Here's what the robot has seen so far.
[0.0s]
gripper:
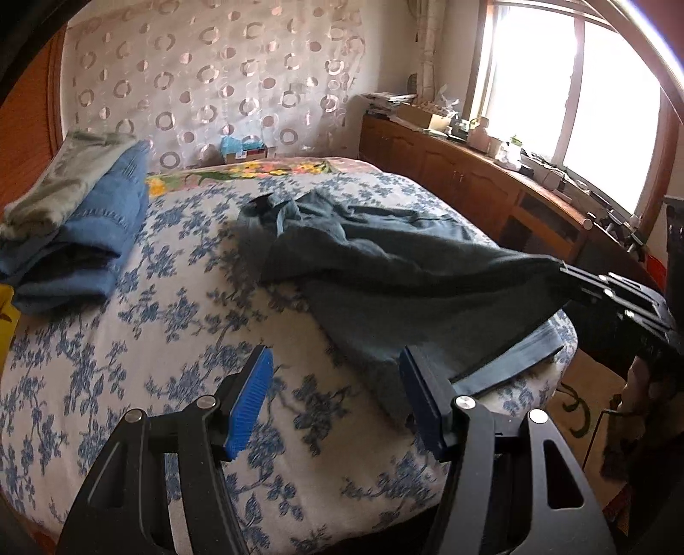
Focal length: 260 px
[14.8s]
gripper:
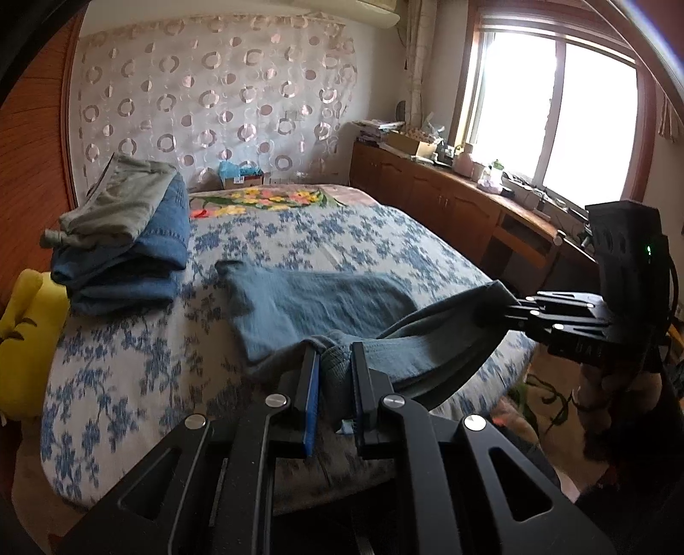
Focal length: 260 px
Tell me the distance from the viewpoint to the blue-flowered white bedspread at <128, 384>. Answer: 178 millimetres.
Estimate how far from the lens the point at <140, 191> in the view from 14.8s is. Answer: 254 millimetres.
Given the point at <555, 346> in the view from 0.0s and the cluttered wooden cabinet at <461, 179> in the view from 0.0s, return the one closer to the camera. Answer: The point at <555, 346> in the view from 0.0s.
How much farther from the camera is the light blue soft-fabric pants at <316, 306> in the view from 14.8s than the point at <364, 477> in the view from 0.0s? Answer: 164 millimetres.
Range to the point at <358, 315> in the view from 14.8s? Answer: 286 millimetres.
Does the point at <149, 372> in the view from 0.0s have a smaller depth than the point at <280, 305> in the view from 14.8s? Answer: Yes.
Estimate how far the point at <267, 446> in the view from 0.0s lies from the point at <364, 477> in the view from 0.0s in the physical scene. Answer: 58 millimetres.
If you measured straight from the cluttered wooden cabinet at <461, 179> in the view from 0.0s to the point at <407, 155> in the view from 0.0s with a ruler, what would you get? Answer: 496 millimetres.
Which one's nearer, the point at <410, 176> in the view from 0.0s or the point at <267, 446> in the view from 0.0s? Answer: The point at <267, 446> in the view from 0.0s.
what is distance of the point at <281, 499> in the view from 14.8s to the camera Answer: 146 millimetres.
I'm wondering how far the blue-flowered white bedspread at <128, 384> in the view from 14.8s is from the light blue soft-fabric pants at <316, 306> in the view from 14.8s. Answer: 217 millimetres.
